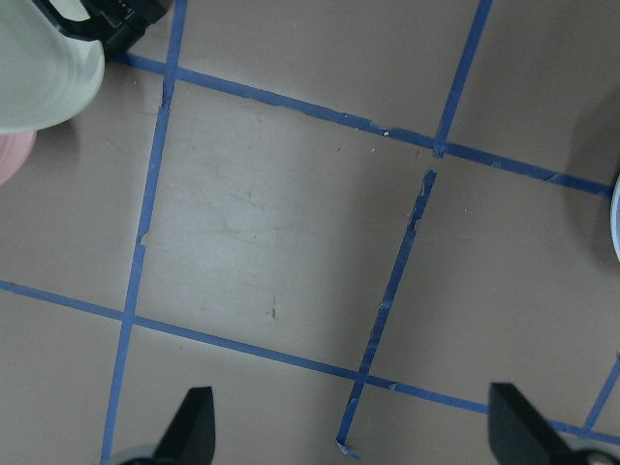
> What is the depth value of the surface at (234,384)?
Approximately 0.459 m
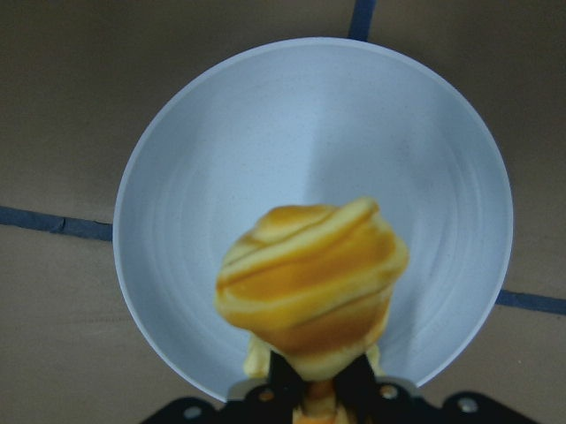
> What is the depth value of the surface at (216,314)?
Approximately 0.226 m
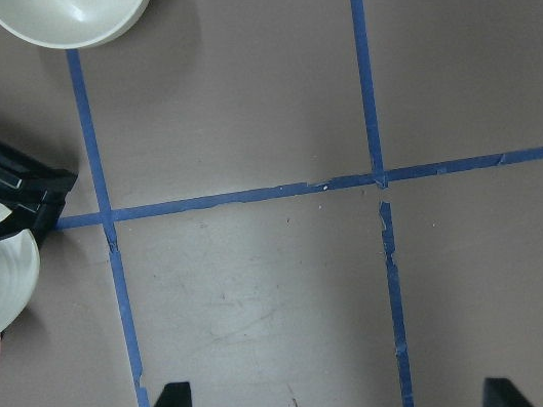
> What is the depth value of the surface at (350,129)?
Approximately 0.399 m
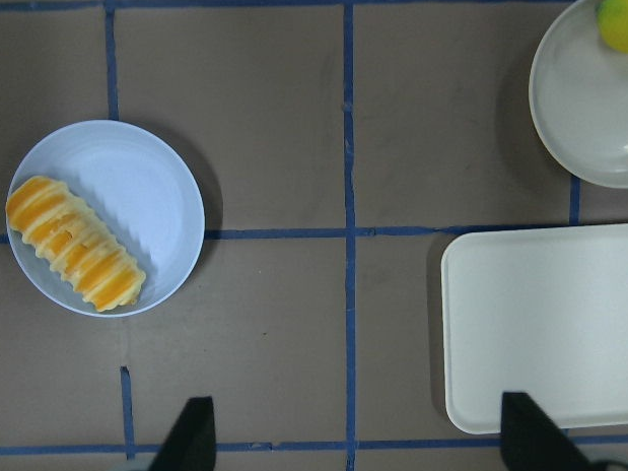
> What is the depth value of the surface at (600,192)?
Approximately 0.490 m
